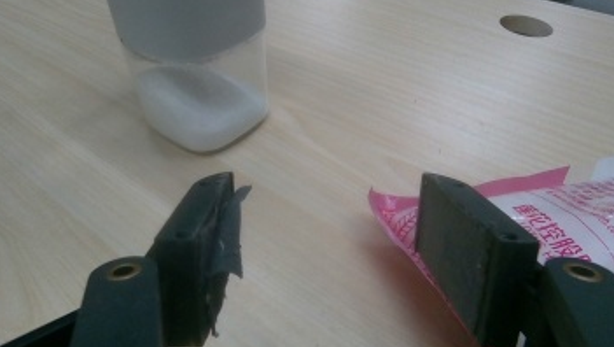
- Tell me the distance from the camera to point [583, 114]. Give it in cm.
= 28.8
- Tell me the distance from the camera to point [600, 146]. Give it in cm.
= 26.4
- Tell me the distance from the camera to point [219, 120]. Give it in cm.
= 23.0
